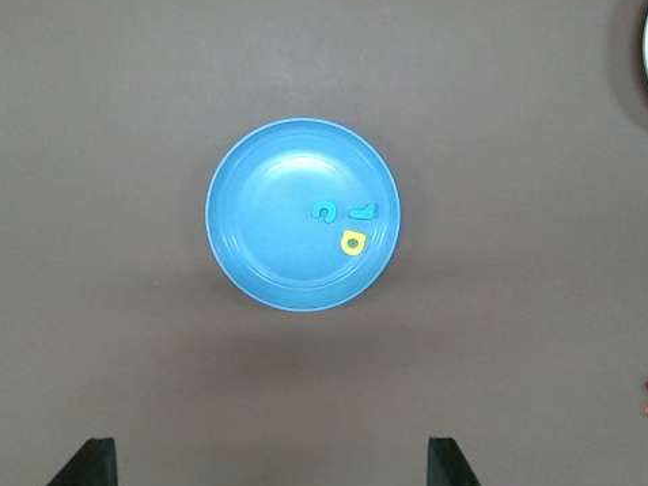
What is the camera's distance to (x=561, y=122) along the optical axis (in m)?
0.556

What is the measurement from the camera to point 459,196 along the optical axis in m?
0.564

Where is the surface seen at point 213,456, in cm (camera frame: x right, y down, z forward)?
(-12.7, 24.7, 59.7)

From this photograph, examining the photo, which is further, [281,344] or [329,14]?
[281,344]

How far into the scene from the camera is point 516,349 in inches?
23.34

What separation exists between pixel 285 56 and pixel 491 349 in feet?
1.266

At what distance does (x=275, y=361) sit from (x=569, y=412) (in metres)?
0.343

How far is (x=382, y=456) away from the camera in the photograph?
0.606 metres

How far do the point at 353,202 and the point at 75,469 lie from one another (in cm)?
44.8

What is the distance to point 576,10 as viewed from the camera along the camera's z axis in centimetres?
53.9

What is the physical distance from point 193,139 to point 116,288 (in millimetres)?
182

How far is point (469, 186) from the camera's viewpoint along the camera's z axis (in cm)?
56.2

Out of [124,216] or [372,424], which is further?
[372,424]

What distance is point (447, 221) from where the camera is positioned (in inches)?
22.33

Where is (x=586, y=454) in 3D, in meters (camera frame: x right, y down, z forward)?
(0.306, 0.247, 0.616)

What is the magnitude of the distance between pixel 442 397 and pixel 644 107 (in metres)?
0.377

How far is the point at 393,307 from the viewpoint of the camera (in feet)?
1.900

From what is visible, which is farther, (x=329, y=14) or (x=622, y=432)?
(x=622, y=432)

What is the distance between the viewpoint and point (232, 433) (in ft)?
1.948

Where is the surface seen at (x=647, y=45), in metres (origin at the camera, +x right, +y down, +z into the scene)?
(0.320, -0.196, 0.530)

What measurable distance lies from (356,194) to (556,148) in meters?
0.216
